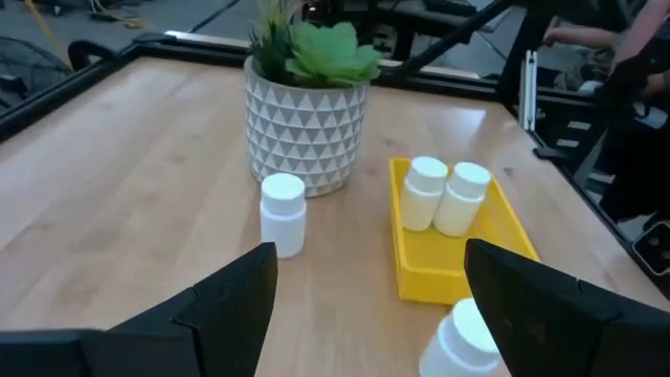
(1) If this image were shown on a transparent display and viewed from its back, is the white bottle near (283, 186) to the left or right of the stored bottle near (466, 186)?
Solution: right
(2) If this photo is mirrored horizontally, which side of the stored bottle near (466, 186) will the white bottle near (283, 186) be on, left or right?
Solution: right
